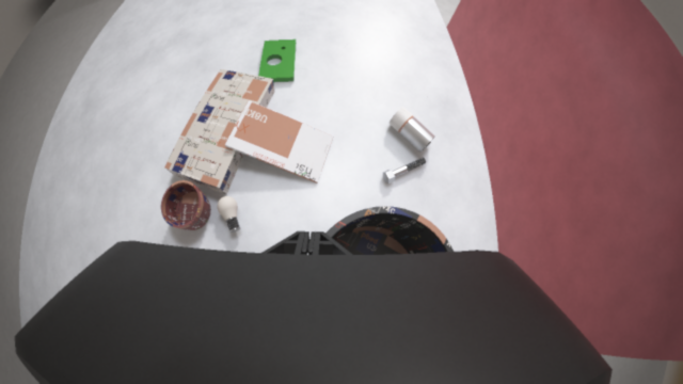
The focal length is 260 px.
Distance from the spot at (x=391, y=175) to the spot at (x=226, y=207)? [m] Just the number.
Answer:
0.166
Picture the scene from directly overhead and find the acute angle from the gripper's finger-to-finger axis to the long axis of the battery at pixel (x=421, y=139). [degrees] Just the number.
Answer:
45
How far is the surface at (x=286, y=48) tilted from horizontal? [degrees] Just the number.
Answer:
1
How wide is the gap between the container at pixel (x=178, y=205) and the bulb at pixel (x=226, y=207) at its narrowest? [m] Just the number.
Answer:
0.010
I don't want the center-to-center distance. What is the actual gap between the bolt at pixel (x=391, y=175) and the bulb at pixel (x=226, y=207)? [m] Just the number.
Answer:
0.152
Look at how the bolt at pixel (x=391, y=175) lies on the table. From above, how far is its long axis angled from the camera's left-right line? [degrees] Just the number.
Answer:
26
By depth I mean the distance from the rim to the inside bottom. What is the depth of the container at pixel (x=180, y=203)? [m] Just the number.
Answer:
0.026
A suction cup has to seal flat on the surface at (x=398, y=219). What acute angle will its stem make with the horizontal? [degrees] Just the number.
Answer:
1
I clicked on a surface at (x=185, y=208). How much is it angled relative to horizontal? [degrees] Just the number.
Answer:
0
